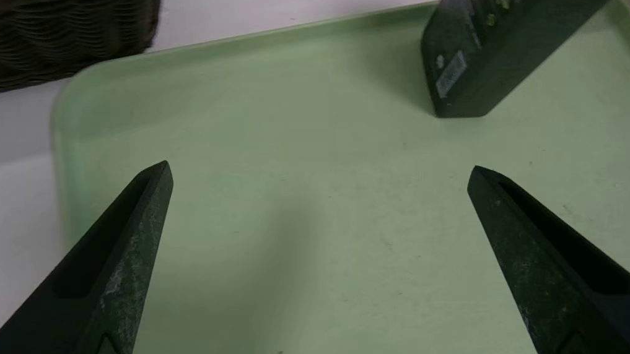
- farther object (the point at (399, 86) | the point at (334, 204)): point at (399, 86)
